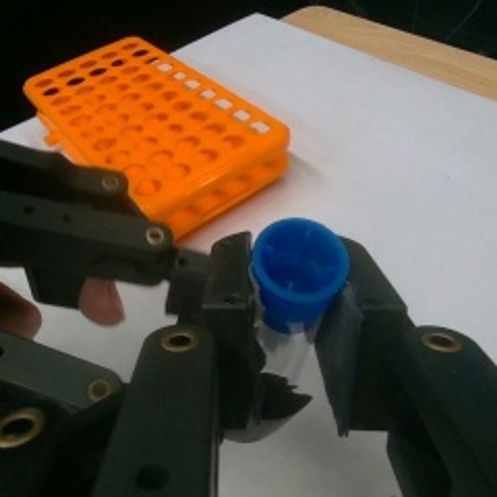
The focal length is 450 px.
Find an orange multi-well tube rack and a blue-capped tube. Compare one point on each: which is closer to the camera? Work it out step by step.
Orange multi-well tube rack: at (141, 119), depth ≈ 34.4 cm
Blue-capped tube: at (299, 253), depth ≈ 9.2 cm
Depths: 9.2 < 34.4
Closer: blue-capped tube
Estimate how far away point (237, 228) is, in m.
0.320
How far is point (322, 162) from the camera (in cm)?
35.6
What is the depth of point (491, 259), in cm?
27.4
